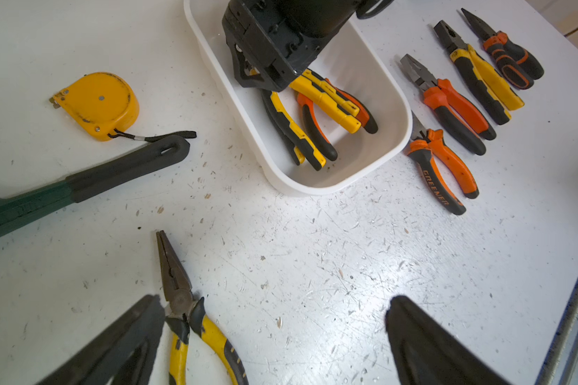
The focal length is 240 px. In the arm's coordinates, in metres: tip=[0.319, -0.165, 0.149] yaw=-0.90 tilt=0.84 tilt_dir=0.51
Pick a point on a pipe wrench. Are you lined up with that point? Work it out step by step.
Pipe wrench: pixel (50, 195)
Going straight down, the gripper lands at: (251, 283)
Offset right in the picture ~ -0.177 m
Offset up in the picture ~ 0.070 m
Picture right, in the arm's axes = (cos(yaw), sin(yaw)) = (cos(-0.90), sin(-0.90)) = (0.622, -0.783)
Picture up, in the arm's axes = (-sin(yaw), cos(yaw)) = (0.783, 0.622)
Move = offset right * picture right + offset up * picture up = -0.177 * (0.622, -0.783) + 0.070 * (0.783, 0.622) = (-0.055, 0.182) m
Goal = tip + move = (0.319, -0.165) + (-0.055, 0.182) = (0.264, 0.017) m
Distance to move = sqrt((-0.055)**2 + 0.182**2) = 0.190 m
Lined up (within 0.02 m)? 0.190 >= 0.02, so no
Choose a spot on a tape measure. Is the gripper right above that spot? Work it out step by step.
Tape measure: pixel (97, 106)
Going straight down, the gripper lands at: (251, 283)
Offset right in the picture ~ -0.154 m
Offset up in the picture ~ 0.150 m
Picture right, in the arm's axes = (cos(yaw), sin(yaw)) = (cos(-0.90), sin(-0.90)) = (0.622, -0.783)
Picture up, in the arm's axes = (-sin(yaw), cos(yaw)) = (0.783, 0.622)
Move = offset right * picture right + offset up * picture up = -0.154 * (0.622, -0.783) + 0.150 * (0.783, 0.622) = (0.022, 0.214) m
Goal = tip + move = (0.319, -0.165) + (0.022, 0.214) = (0.341, 0.049) m
Distance to move = sqrt(0.022**2 + 0.214**2) = 0.215 m
Lined up (within 0.02 m)? 0.215 >= 0.02, so no
